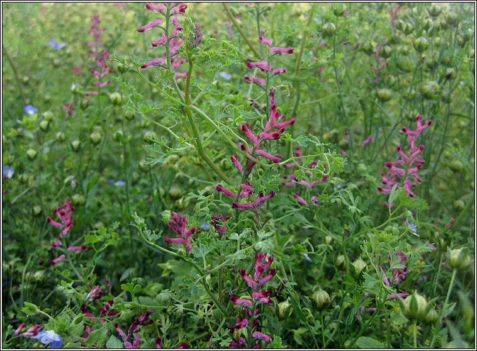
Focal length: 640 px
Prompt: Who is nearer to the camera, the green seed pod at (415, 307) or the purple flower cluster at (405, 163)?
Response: green seed pod

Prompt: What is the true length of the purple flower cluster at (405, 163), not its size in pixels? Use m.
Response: 0.04

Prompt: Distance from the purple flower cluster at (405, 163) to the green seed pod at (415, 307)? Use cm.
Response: 9

